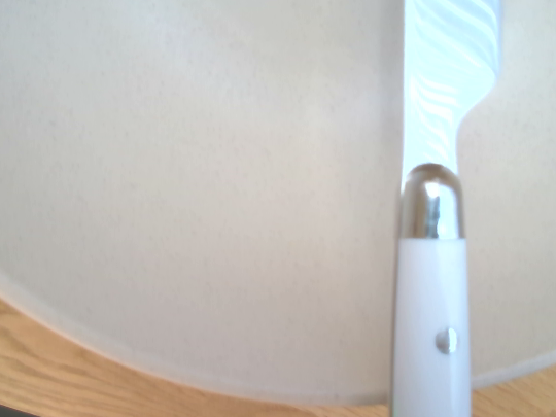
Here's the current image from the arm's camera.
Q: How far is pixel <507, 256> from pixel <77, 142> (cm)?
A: 10 centimetres
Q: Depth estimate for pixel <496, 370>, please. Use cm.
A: 13 centimetres
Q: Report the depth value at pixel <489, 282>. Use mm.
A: 148 millimetres
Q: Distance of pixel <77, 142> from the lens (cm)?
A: 13 centimetres
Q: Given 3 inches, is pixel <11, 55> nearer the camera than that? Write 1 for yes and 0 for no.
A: 0
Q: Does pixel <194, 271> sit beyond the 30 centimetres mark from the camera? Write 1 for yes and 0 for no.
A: 0
